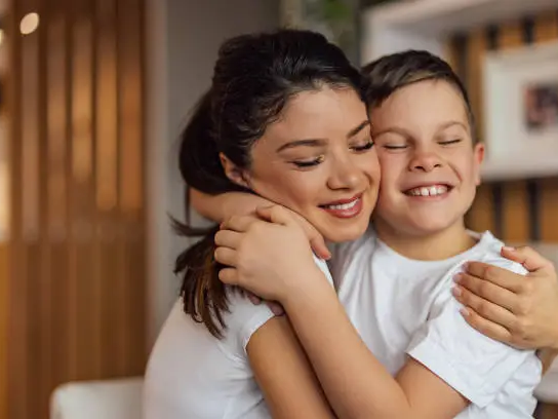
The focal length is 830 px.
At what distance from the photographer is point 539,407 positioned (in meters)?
2.54

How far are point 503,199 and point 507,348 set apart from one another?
64.7 inches

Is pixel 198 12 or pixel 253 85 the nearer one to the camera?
pixel 253 85

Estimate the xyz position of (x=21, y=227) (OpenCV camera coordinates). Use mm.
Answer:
(-1072, 75, 3455)

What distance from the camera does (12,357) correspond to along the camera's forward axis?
344 cm

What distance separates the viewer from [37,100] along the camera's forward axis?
348 centimetres

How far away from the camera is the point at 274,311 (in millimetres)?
1103

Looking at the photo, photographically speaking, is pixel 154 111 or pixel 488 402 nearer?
pixel 488 402

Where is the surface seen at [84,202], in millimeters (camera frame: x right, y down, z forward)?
(-846, -29, 3618)

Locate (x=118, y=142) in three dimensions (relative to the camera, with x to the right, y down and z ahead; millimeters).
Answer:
(-708, -296, 3666)

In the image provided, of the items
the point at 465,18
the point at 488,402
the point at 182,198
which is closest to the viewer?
the point at 488,402

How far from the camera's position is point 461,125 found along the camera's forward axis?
4.11 ft

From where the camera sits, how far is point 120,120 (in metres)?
3.66

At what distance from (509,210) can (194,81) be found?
146 centimetres

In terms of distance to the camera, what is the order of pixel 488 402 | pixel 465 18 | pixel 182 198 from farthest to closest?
pixel 182 198 → pixel 465 18 → pixel 488 402

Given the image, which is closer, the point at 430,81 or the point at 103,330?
the point at 430,81

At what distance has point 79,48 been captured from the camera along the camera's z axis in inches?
143

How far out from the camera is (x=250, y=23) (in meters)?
3.63

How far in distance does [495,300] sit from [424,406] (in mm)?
178

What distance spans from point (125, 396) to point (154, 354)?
29 centimetres

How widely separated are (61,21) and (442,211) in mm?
2752

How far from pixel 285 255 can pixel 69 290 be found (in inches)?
106

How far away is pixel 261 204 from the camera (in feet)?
3.93
